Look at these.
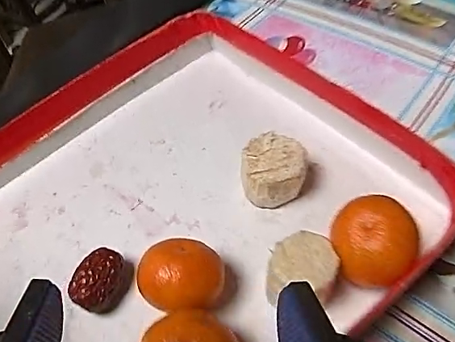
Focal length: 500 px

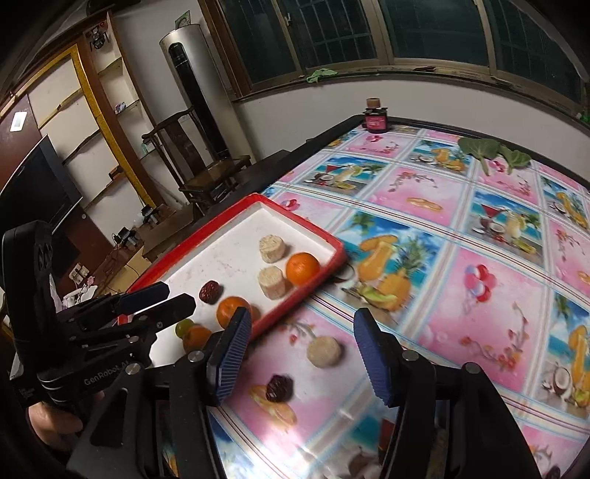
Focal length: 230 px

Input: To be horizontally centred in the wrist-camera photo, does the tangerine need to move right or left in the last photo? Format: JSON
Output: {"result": "right"}
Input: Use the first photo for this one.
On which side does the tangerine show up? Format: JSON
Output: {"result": "right"}
